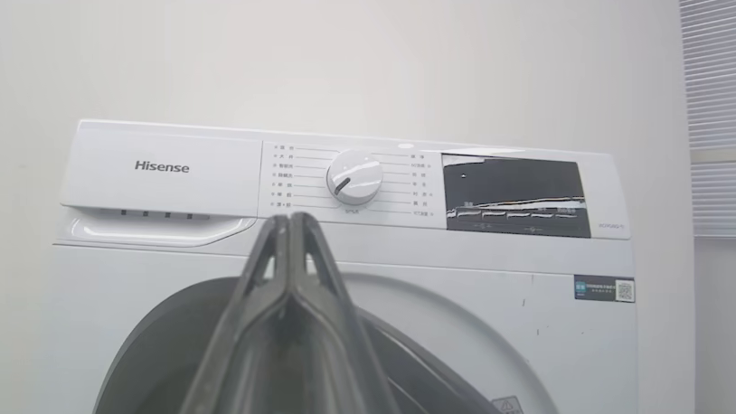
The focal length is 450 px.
I want to know how far point [193, 271] is from the camera. (Unit: inches) Format: JSON
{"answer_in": 16.3}

I want to know how far point [512, 253] is from the camera. (Unit: inches) Format: JSON
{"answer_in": 19.3}

I want to know how far point [219, 212] is from the camera. (Unit: inches) Format: JSON
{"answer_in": 16.8}

I want to know how far point [730, 375] is from the camera. (Unit: inches) Format: JSON
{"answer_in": 64.8}

I want to know how far point [731, 199] is from the camera. (Unit: inches) Format: JSON
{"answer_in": 63.1}

I want to know how far point [719, 413] is from the camera. (Unit: inches) Format: JSON
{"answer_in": 65.1}

